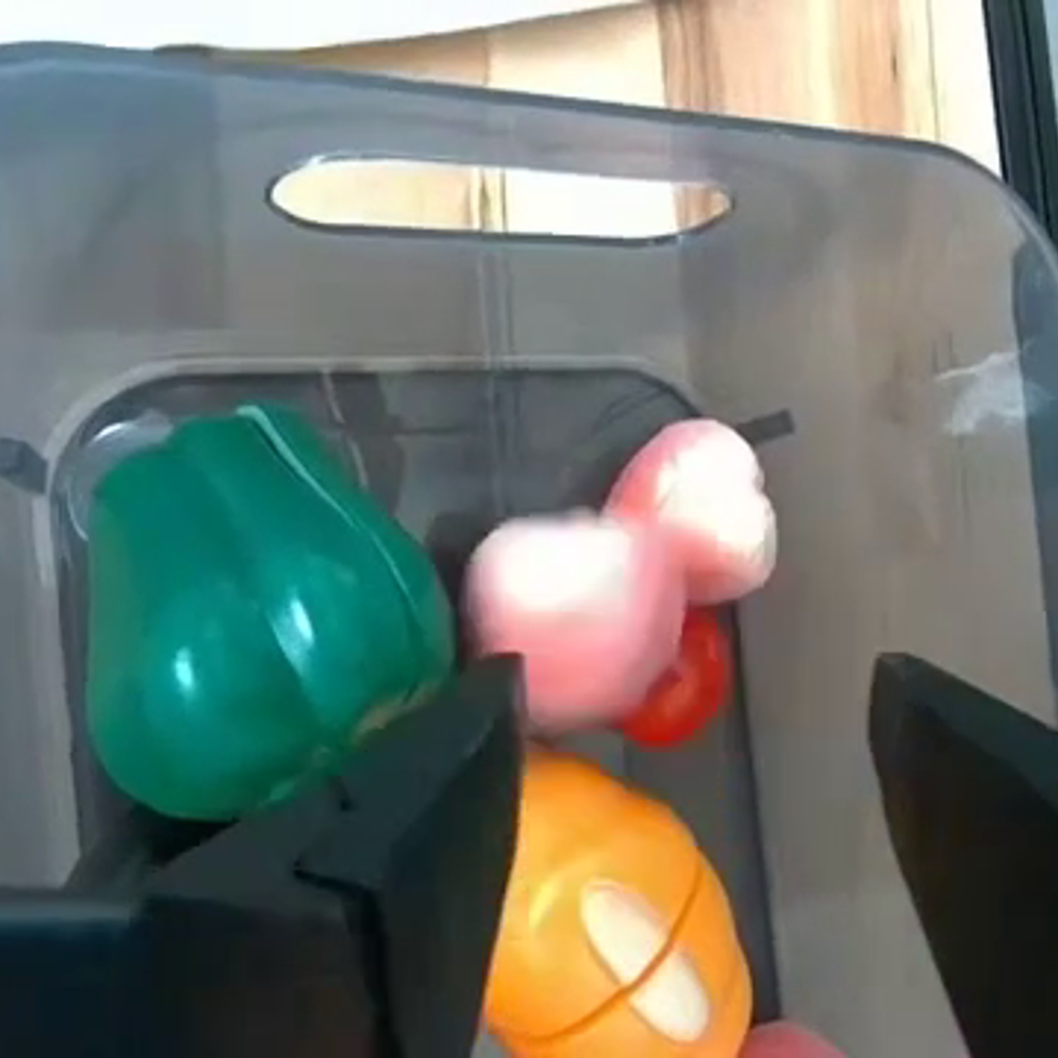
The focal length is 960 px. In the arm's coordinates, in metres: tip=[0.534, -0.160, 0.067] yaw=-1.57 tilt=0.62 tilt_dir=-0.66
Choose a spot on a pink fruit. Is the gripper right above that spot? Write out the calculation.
Pink fruit: at (574, 577)
Spot straight below the gripper: (588, 693)
Error right in the image: about -0.004 m
Error up in the image: about 0.017 m
Image right, in the arm's axes = (cos(yaw), sin(yaw)) = (cos(-1.57), sin(-1.57)) = (0.001, -1.000)
Image up, in the arm's axes = (-sin(yaw), cos(yaw)) = (1.000, 0.001)
Move = error right * image right + error up * image up = -0.004 * (0.001, -1.000) + 0.017 * (1.000, 0.001) = (0.017, 0.004) m
Goal = tip + move = (0.534, -0.160) + (0.017, 0.004) = (0.551, -0.156) m
Length of the move = sqrt(0.017^2 + 0.004^2) = 0.017 m
Lined up (within 0.02 m)? 0.017 < 0.02, so yes
